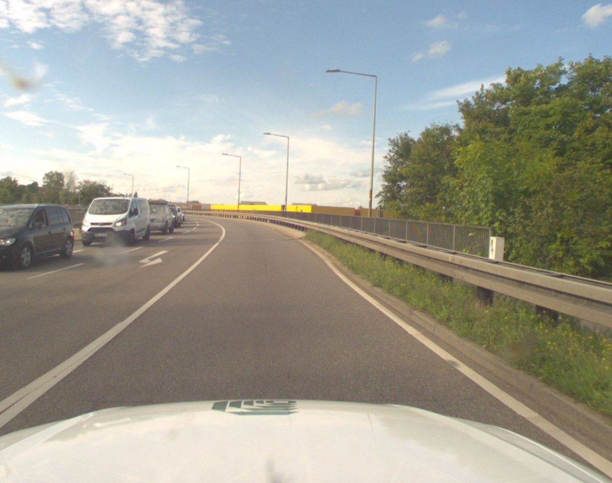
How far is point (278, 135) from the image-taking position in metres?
51.5

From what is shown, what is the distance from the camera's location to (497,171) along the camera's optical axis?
1408cm

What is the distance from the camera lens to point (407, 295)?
25.6 ft

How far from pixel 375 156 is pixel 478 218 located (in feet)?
46.9

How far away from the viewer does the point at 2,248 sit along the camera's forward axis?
11.5 meters

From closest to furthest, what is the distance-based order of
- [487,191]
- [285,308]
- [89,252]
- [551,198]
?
[285,308]
[551,198]
[487,191]
[89,252]

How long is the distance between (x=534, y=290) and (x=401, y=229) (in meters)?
16.1

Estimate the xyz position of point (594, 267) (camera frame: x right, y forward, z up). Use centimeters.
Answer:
(619, 1216, -52)

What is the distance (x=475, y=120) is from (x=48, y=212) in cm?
1938

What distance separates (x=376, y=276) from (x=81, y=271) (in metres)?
7.24

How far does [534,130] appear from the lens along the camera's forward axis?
2279 centimetres

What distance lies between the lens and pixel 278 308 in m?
7.72

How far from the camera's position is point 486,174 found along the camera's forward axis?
13611 millimetres

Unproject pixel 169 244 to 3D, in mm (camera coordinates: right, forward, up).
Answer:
(-5743, 20926, -93)

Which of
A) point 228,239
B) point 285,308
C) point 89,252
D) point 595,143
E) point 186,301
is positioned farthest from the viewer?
point 228,239

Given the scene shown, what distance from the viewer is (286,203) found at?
52116 mm

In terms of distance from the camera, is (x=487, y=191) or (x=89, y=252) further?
(x=89, y=252)

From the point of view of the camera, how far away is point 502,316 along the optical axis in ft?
18.8

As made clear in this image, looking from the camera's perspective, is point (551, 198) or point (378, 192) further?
point (378, 192)

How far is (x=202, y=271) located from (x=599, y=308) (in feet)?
29.3

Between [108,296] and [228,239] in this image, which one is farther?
[228,239]

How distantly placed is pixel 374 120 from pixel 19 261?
20.0 metres

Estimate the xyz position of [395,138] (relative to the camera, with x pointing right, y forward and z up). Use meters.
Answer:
(4.71, 28.65, 5.62)
